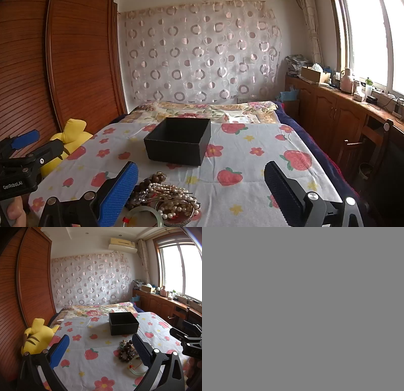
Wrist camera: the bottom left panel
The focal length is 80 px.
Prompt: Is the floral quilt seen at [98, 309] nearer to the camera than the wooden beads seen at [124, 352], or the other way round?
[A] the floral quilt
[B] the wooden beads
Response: B

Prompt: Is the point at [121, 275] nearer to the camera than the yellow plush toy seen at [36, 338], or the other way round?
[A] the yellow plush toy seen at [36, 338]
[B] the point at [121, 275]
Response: A

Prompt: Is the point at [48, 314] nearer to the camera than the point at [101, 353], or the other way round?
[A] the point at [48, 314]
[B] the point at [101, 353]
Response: B

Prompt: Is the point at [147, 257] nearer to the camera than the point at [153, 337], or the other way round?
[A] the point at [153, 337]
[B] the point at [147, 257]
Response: A

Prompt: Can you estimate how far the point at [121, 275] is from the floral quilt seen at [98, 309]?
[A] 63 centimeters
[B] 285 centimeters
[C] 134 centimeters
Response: C

